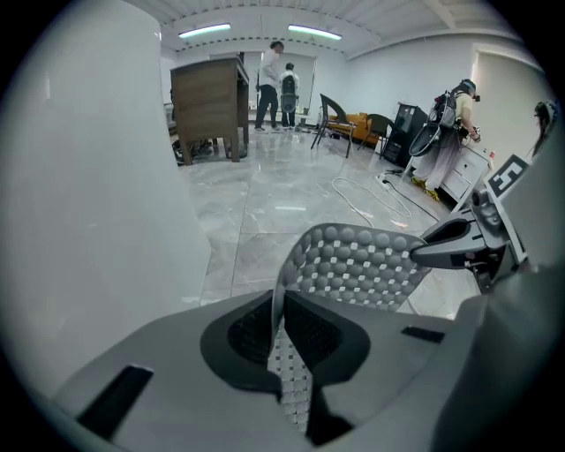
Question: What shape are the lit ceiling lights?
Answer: Long, thin rectangles

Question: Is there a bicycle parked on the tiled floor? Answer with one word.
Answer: No

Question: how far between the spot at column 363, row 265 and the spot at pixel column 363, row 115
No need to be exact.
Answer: 421 centimetres.

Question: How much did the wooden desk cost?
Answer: Can't tell from the photo

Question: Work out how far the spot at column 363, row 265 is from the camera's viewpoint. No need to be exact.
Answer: 17 centimetres.

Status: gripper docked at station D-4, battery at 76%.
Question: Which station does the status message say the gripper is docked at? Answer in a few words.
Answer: Station D-4

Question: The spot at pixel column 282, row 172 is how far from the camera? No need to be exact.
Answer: 87 centimetres.

